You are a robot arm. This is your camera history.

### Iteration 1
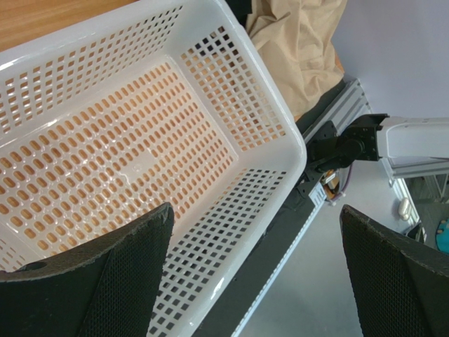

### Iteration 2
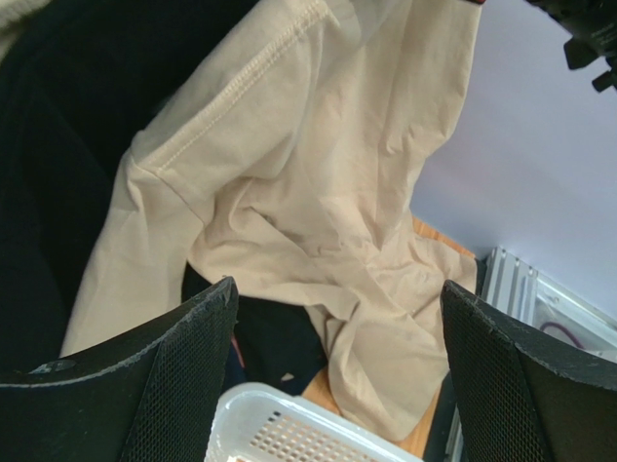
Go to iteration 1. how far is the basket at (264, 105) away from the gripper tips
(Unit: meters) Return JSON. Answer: {"value_m": 0.285}

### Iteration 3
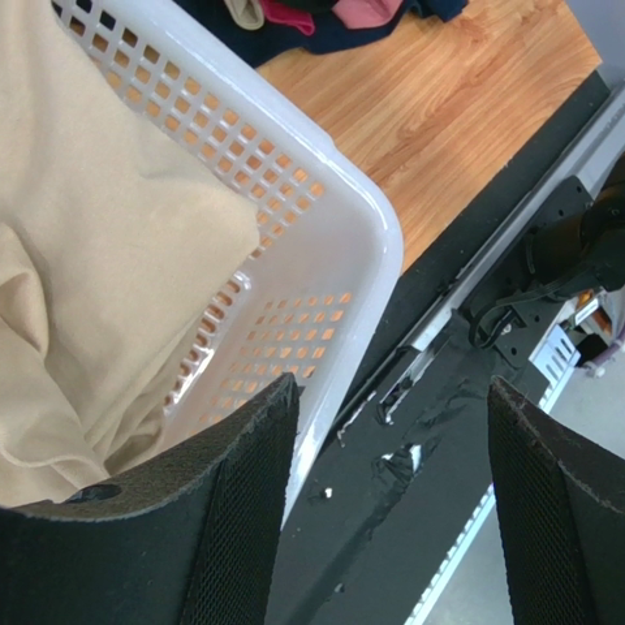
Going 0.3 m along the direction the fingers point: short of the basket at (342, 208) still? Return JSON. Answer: {"value": false}
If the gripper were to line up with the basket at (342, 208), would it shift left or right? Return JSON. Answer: {"value": "left"}
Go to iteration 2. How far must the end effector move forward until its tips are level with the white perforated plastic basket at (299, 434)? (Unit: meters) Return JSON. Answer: {"value_m": 0.031}
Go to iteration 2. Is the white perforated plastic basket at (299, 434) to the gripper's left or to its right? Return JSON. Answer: {"value": "left"}
